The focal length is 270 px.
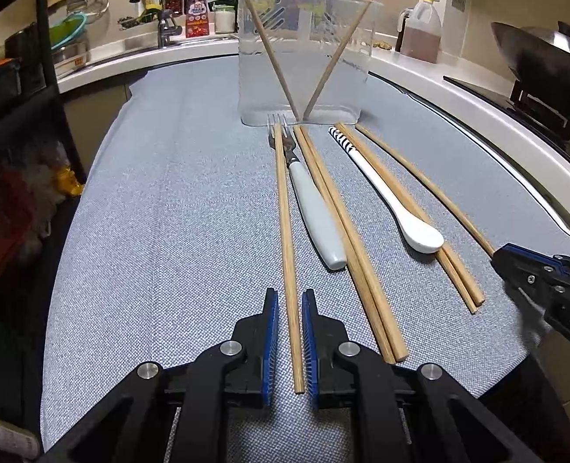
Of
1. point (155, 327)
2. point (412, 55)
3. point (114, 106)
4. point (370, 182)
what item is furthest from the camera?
point (412, 55)

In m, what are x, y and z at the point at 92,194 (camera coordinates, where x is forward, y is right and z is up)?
(0.188, -0.167, 0.032)

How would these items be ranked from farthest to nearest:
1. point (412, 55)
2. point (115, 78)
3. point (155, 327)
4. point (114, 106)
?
point (412, 55) > point (114, 106) > point (115, 78) > point (155, 327)

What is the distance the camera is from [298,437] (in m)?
0.08

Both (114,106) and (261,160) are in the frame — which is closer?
(261,160)

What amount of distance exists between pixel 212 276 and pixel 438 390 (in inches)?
4.67

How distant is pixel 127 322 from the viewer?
4.50 inches

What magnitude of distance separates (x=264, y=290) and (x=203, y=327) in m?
0.04

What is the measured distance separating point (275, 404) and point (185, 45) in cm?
85.1

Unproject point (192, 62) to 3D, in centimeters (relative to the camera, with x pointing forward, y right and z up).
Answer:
(58.2, -25.0, 44.8)

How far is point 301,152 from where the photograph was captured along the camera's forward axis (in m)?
0.24

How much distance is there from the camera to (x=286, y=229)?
165 millimetres

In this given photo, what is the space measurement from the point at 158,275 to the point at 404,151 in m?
0.25

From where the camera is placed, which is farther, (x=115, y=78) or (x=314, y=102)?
(x=115, y=78)

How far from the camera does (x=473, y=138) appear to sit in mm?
303

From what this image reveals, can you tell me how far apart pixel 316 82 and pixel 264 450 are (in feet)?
1.02

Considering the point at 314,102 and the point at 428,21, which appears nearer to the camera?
the point at 314,102

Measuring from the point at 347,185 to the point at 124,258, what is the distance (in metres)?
0.17

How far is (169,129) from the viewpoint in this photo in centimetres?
27.1

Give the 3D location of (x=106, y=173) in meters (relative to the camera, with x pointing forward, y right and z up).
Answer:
(0.209, -0.170, 0.055)

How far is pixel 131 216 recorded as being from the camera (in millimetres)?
169

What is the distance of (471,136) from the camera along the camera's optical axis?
0.31m

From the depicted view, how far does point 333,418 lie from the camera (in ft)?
0.30
